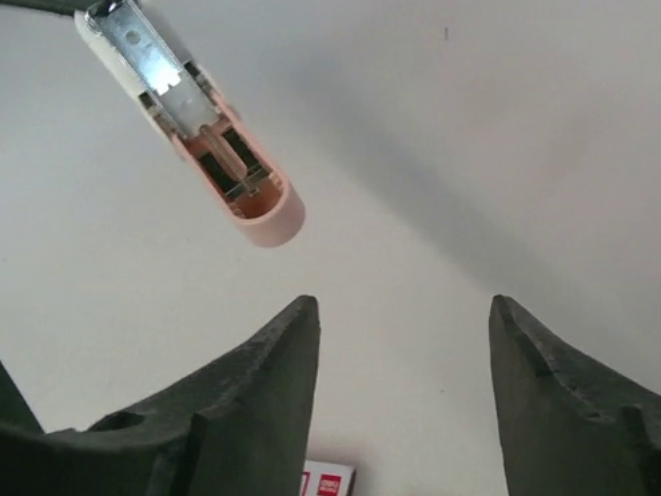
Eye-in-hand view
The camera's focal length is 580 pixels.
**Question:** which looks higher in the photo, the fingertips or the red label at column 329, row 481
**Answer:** The fingertips

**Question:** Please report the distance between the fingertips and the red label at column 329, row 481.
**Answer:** Around 15.1 cm

